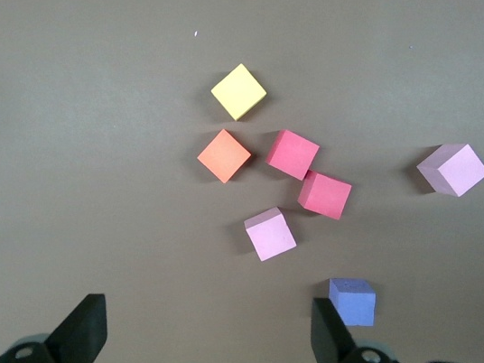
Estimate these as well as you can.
Input: Explaining to a person looking back at the camera: is the pink foam cube at (x=323, y=195) on their right or left relative to the orange block at (x=225, y=154)?
Output: left
Input: If something struck the pink foam cube at (x=323, y=195) on its left as seen in the photo, would the pink foam cube at (x=323, y=195) move toward the edge or the middle of the frame?
Output: the edge
